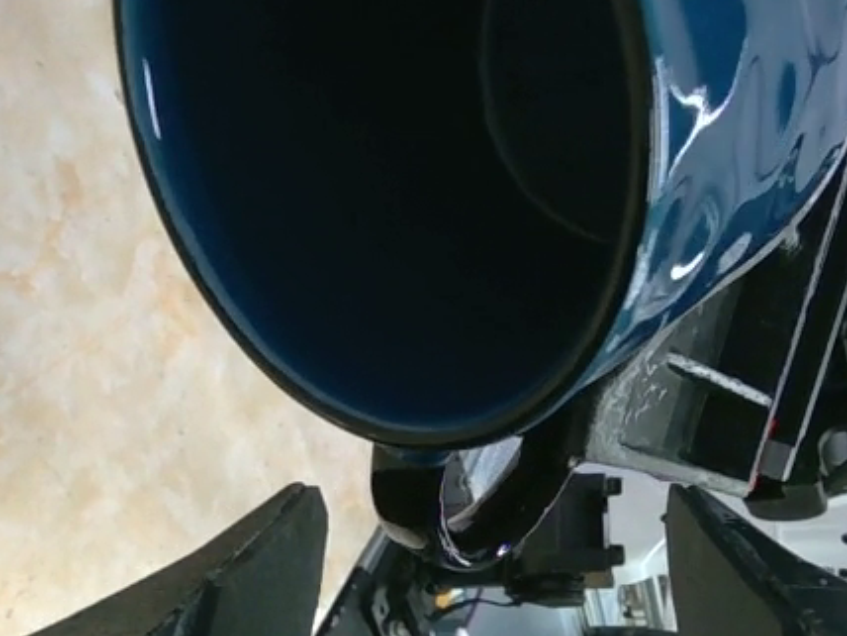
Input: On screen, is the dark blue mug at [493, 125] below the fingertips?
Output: no
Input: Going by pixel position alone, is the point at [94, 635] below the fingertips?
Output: yes
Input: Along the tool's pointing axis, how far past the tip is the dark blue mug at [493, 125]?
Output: approx. 65 millimeters
